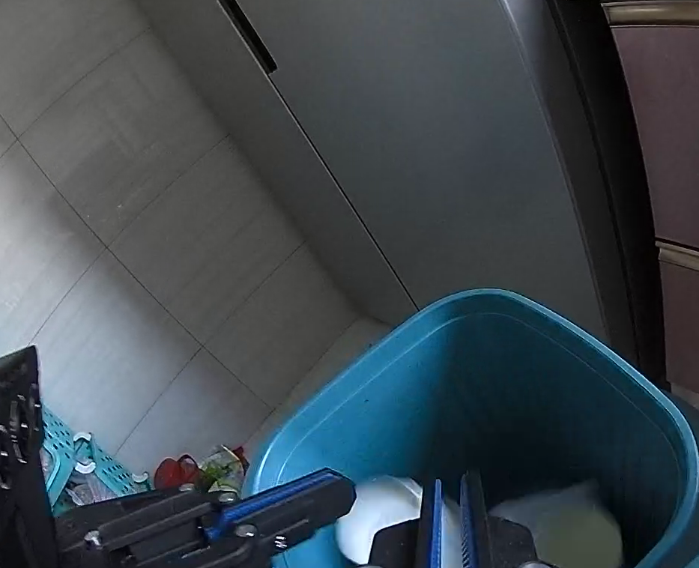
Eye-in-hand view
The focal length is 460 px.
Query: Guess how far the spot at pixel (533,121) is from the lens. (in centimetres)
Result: Its depth is about 43.5 cm.
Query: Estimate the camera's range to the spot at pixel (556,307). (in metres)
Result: 0.633 m.
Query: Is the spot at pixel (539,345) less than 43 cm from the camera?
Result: Yep
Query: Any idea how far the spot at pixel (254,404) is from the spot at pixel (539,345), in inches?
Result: About 50.1 in apart.
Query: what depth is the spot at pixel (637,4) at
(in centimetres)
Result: The depth is 32.3 cm.
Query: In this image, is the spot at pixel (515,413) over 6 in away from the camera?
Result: Yep
